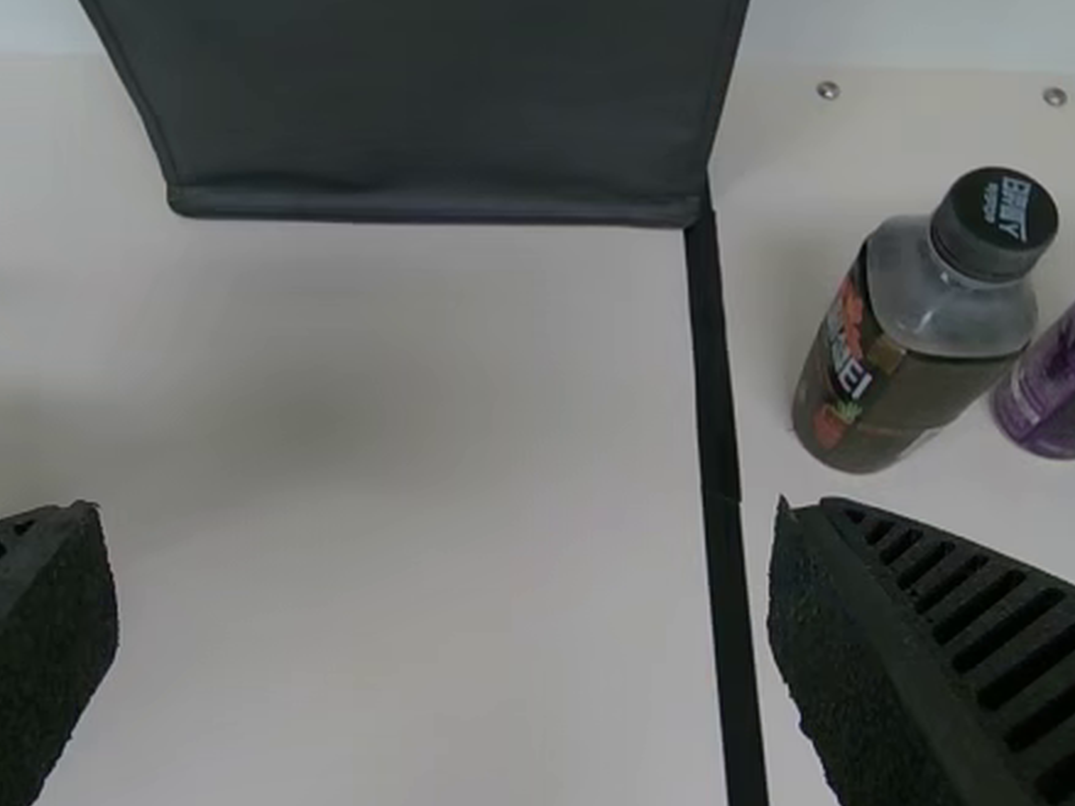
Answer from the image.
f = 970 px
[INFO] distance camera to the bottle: 37.1 centimetres.
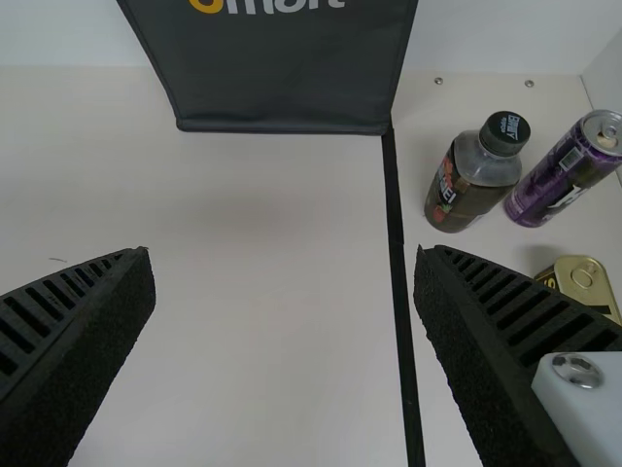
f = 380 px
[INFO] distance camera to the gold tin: 40.4 centimetres.
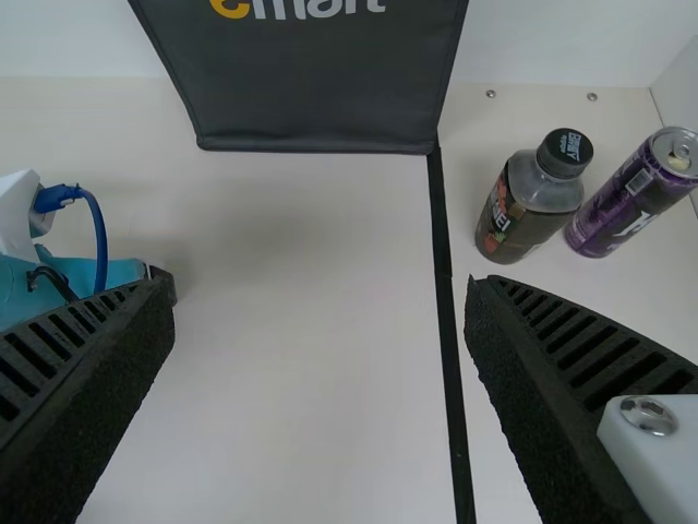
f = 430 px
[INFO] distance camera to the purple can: 36.1 centimetres.
